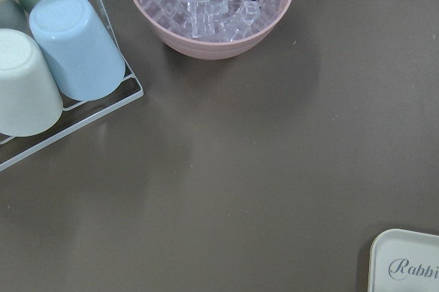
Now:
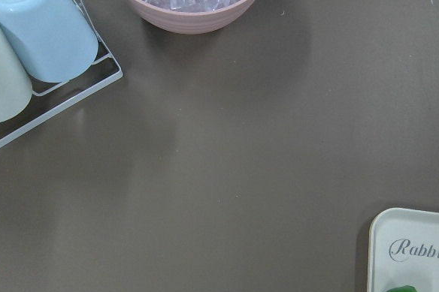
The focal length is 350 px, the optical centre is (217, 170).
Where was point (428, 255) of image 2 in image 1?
[426, 275]
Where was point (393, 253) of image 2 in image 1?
[392, 272]
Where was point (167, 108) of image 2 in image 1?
[183, 126]
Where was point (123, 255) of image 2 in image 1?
[137, 263]
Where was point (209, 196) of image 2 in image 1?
[220, 210]
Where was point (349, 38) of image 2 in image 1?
[356, 67]
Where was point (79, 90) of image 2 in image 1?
[102, 106]
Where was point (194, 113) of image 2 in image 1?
[208, 132]
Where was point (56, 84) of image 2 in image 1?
[83, 101]
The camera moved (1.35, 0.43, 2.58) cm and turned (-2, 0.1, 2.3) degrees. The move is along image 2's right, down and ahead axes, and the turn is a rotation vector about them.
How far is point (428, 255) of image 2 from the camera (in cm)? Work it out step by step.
Match in image 1: (426, 275)
Lens distortion: small
Corrected for the turn = (426, 275) rotated by (2, -0.1, -2.3) degrees = (427, 253)
Parallax in y = 253 - 255 = -2 px, too small to triangulate
Depth ~ 41.4 cm
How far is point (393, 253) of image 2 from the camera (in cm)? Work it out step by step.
Match in image 1: (392, 272)
Lens distortion: small
Corrected for the turn = (392, 272) rotated by (2, -0.1, -2.3) degrees = (393, 252)
Parallax in y = 252 - 253 = -1 px, too small to triangulate
Depth ~ 41.1 cm
